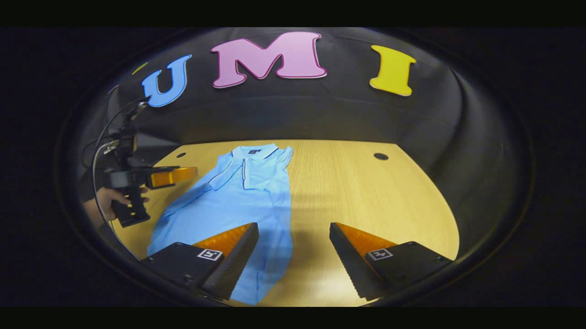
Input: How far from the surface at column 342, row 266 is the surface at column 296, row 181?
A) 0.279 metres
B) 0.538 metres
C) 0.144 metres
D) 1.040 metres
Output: A
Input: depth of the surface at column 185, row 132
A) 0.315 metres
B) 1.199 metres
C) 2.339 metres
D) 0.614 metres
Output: D
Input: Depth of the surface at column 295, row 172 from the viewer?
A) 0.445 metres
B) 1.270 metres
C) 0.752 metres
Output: A
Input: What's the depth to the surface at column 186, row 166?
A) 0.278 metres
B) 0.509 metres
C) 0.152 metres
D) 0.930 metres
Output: B
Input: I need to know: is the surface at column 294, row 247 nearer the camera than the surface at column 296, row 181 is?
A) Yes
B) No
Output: A
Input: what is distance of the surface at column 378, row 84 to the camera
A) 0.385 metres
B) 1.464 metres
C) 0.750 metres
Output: A
